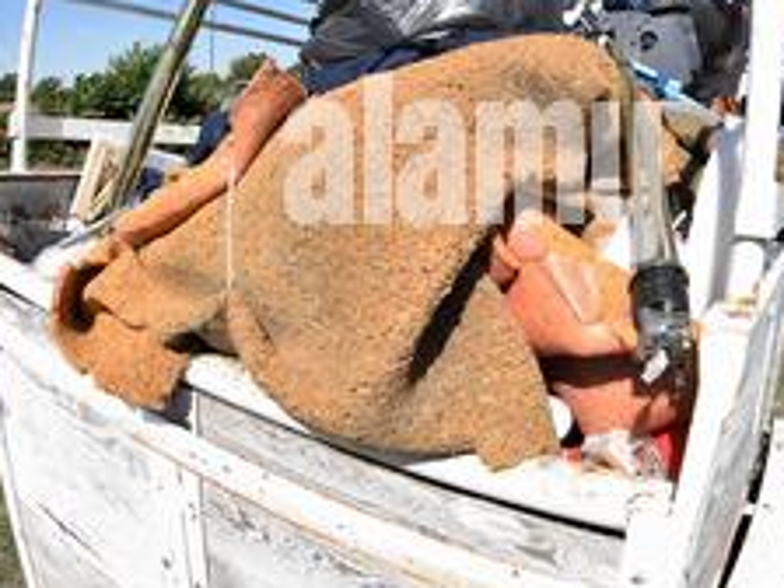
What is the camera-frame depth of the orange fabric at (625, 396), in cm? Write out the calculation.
Edge pixels: (548, 387), (693, 390)
Physical size across the view: about 24.5 cm
Size in pixels = sqrt((693 - 548)^2 + (390 - 387)^2) = 145 px
Focal length: about 960 px
Distance = focal length * physical size / size in pixels = 960 * 24.5 / 145 = 162.2 cm
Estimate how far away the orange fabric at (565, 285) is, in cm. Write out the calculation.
Edge pixels: (542, 214), (542, 355)
Physical size across the view: about 24.1 cm
Size in pixels = 355 - 214 = 141 px
Distance = focal length * physical size / size in pixels = 960 * 24.1 / 141 = 164.1 cm
